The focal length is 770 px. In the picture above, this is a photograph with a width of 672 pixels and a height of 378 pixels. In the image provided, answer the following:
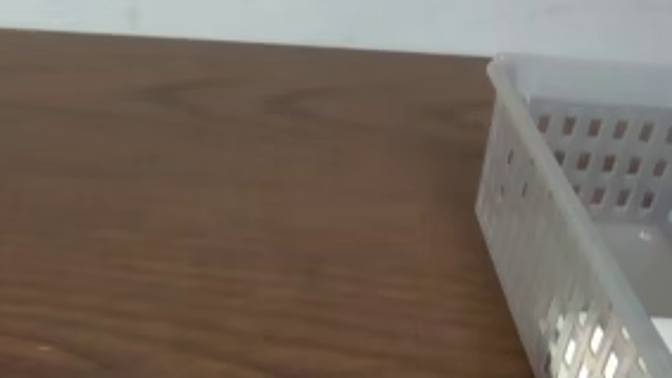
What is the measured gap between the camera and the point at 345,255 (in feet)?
1.323

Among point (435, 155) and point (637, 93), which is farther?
point (435, 155)

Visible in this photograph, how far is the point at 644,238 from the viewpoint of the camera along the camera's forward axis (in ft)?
1.484

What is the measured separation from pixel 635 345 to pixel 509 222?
143mm

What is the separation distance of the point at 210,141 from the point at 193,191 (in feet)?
0.186

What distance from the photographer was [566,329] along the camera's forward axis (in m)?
0.312

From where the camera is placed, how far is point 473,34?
624mm

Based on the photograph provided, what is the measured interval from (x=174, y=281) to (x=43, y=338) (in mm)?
69

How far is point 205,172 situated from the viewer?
0.447 m

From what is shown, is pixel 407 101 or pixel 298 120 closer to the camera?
pixel 298 120

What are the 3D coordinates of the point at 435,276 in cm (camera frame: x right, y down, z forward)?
(4.7, 4.3, 40.0)

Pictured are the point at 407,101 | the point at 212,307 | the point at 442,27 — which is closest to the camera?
the point at 212,307

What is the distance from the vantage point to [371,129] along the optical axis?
0.517 metres

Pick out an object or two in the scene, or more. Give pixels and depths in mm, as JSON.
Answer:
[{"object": "white container", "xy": [616, 179], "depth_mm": 447}]

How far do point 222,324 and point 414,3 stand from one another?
0.344 metres

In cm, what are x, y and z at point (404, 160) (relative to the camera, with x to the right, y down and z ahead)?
(4.0, -1.8, 49.1)

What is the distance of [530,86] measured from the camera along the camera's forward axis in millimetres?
414

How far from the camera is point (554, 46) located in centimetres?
63.8
